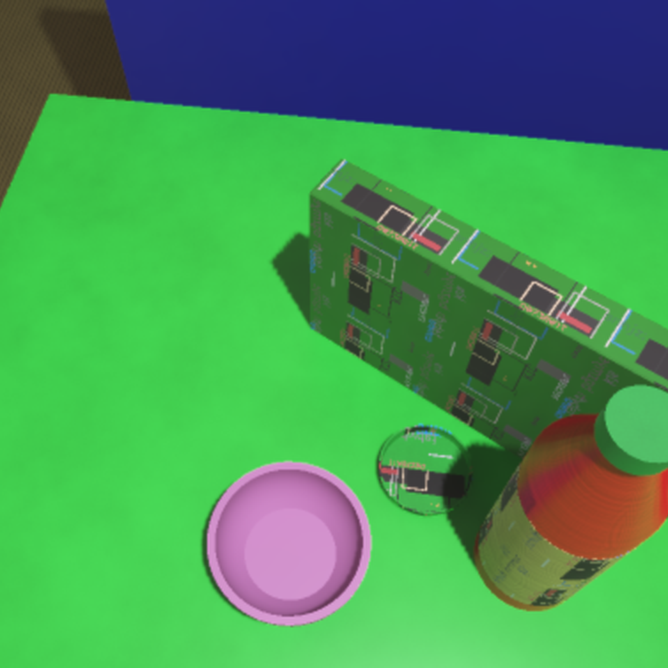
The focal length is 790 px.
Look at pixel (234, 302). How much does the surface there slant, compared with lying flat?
roughly 0°

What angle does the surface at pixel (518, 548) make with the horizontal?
roughly 90°

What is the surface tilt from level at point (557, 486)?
roughly 66°

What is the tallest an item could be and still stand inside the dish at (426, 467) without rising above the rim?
roughly 7 mm

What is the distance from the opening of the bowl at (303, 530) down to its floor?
roughly 28 mm

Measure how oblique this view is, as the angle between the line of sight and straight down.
roughly 30°

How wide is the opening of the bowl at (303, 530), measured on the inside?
roughly 79 mm

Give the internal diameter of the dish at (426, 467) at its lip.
roughly 53 mm

